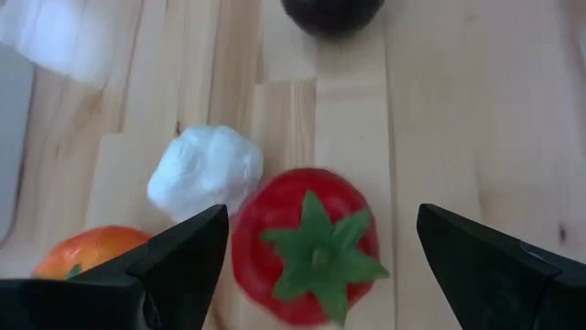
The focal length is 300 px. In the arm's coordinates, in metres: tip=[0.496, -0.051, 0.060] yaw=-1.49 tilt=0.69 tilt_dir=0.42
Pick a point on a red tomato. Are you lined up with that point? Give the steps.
Red tomato: pixel (307, 247)
Going straight down, the gripper lands at: (323, 220)
Offset right in the image ≈ -0.007 m
Offset up in the image ≈ -0.009 m
Image right, in the arm's axes = (cos(yaw), sin(yaw)) = (cos(-1.49), sin(-1.49)) = (0.081, -0.997)
Image up, in the arm's axes = (-sin(yaw), cos(yaw)) = (0.997, 0.081)
Move = offset right × image right + offset up × image up = -0.007 × (0.081, -0.997) + (-0.009) × (0.997, 0.081) = (-0.010, 0.006) m
Target = tip + move = (0.496, -0.051) + (-0.010, 0.006) = (0.486, -0.045) m
Length of the move = √((-0.010)² + 0.006²) = 0.012 m
Lined up (within 0.02 m)? 0.012 < 0.02, so yes
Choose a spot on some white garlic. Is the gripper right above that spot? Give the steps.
White garlic: pixel (203, 172)
Going straight down, the gripper lands at: (323, 220)
Offset right in the image ≈ -0.063 m
Offset up in the image ≈ 0.027 m
Image right, in the arm's axes = (cos(yaw), sin(yaw)) = (cos(-1.49), sin(-1.49)) = (0.081, -0.997)
Image up, in the arm's axes = (-sin(yaw), cos(yaw)) = (0.997, 0.081)
Move = offset right × image right + offset up × image up = -0.063 × (0.081, -0.997) + 0.027 × (0.997, 0.081) = (0.022, 0.065) m
Target = tip + move = (0.496, -0.051) + (0.022, 0.065) = (0.518, 0.014) m
Length of the move = √(0.022² + 0.065²) = 0.069 m
Lined up (within 0.02 m)? 0.069 ≥ 0.02, so no
